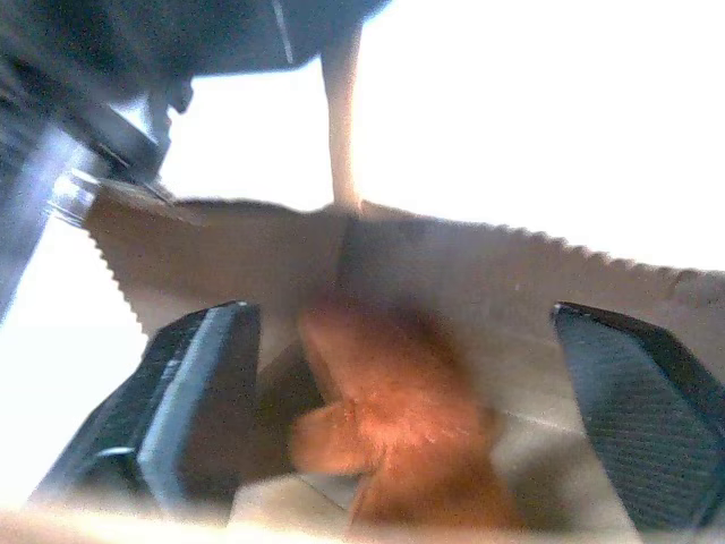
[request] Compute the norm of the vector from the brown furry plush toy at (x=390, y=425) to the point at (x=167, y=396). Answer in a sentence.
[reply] The estimated distance from the point at (x=167, y=396) to the brown furry plush toy at (x=390, y=425) is 9.8 cm.
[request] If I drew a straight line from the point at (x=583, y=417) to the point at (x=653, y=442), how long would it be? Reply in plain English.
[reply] Straight-line distance, the point at (x=583, y=417) to the point at (x=653, y=442): 2.4 cm.
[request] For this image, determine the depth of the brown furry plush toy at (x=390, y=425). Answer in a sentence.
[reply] The camera is separated from the brown furry plush toy at (x=390, y=425) by 14.6 cm.
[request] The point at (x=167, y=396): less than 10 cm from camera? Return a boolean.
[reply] True
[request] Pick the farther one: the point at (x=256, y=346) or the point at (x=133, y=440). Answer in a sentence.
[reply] Seen from the camera, of the point at (x=256, y=346) and the point at (x=133, y=440) the further one is the point at (x=256, y=346).
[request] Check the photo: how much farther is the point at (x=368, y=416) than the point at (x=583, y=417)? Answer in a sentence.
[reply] The distance from the camera to the point at (x=368, y=416) exceeds that to the point at (x=583, y=417) by 5.5 cm.
